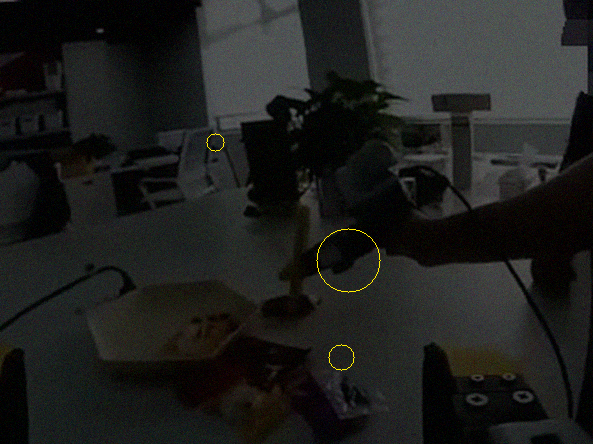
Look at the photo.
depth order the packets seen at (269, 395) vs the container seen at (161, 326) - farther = The container.
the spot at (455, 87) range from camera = 2146 mm.
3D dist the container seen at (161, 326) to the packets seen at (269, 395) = 205 mm.
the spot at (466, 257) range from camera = 362 mm.
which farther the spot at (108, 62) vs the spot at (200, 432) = The spot at (108, 62).
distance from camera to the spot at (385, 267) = 596 mm.
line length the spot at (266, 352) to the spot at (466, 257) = 231 mm.
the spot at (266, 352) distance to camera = 378 mm.
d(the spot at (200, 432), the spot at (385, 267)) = 402 mm.
